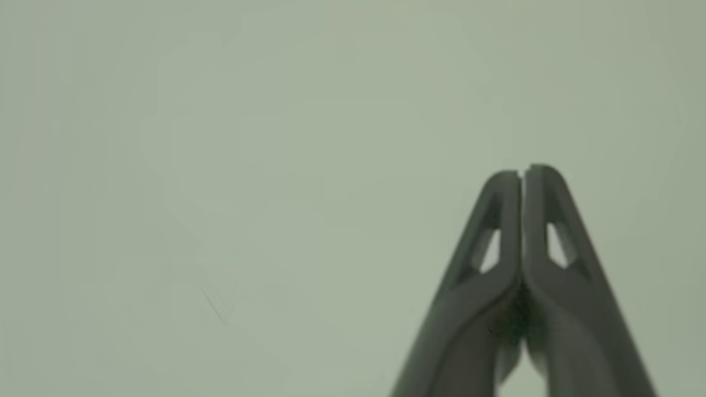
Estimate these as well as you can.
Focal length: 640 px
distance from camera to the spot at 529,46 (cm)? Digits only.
54.0
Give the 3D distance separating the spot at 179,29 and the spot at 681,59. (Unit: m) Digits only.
0.438
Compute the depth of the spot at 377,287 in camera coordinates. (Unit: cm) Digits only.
73.4
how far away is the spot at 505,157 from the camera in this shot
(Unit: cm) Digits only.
61.5
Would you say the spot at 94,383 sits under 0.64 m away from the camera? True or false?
False
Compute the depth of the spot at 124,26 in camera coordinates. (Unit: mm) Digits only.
555
